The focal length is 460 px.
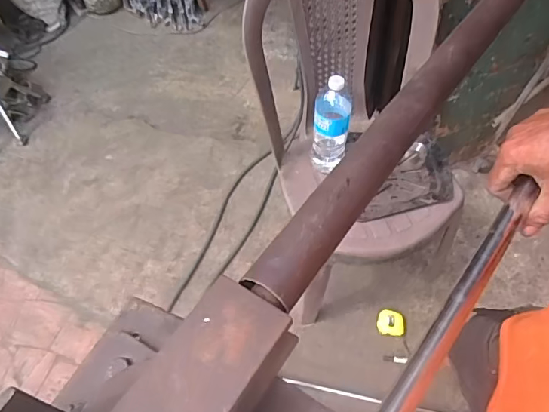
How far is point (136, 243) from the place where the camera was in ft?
4.873

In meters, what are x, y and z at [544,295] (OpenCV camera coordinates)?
(0.816, 0.270, 1.335)

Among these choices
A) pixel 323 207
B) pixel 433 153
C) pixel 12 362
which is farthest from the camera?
pixel 12 362

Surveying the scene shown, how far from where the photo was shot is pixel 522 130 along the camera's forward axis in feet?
1.334

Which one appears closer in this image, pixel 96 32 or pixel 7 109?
pixel 7 109

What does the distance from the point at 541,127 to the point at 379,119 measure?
0.145 metres

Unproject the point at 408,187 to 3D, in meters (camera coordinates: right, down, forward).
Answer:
(0.309, -0.043, 1.036)

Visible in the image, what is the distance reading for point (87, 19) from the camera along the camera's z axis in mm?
2179

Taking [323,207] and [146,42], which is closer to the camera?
[323,207]

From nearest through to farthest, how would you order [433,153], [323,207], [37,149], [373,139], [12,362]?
[323,207], [373,139], [433,153], [12,362], [37,149]

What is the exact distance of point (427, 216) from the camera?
99.4 cm

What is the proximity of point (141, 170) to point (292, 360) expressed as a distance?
0.869 m

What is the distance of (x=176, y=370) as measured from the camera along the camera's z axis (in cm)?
31.8

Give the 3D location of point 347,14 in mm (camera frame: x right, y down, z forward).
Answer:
(158, -413, 977)

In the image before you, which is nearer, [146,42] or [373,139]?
[373,139]

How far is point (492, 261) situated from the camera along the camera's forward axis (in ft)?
1.245

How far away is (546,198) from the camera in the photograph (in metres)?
0.399

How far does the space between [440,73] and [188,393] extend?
1.341ft

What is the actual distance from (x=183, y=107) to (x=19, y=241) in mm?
762

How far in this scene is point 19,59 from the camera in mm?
2015

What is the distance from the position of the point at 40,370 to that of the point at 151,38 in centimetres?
146.4

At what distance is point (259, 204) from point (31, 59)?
4.343 feet

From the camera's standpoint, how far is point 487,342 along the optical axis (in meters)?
0.648
